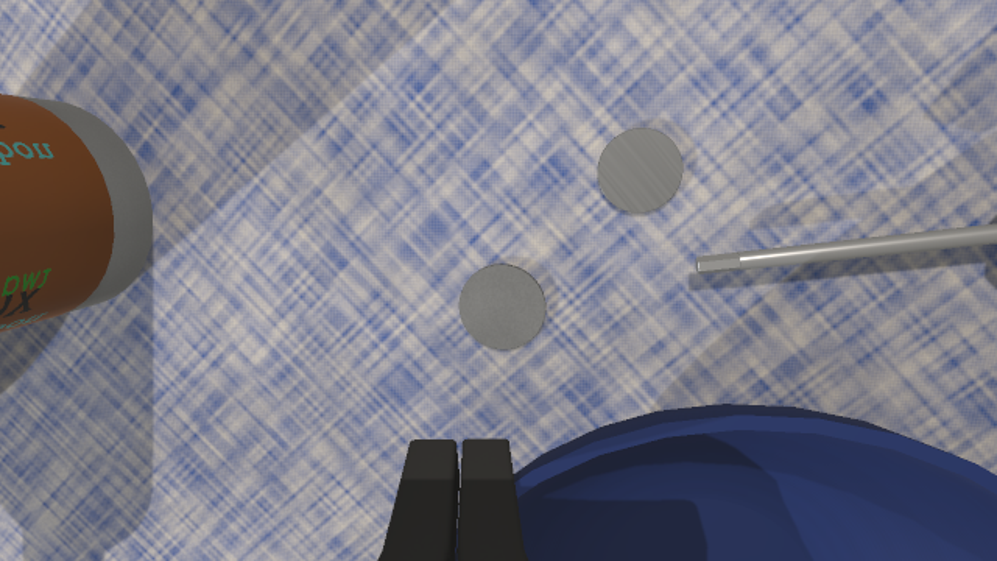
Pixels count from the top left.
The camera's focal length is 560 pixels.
Operator: Is the point at (x=807, y=356) to the gripper's left or to its right?
Robot: right
Operator: Distance from the jaw tips to the coin at pixel (x=502, y=306) along the approach axis, in inches?
Robot: about 2.3 inches
Operator: How far left/right must the TCP travel to sit in line with the coin at pixel (x=639, y=170), in inches?
Robot: 1.8 inches to the right
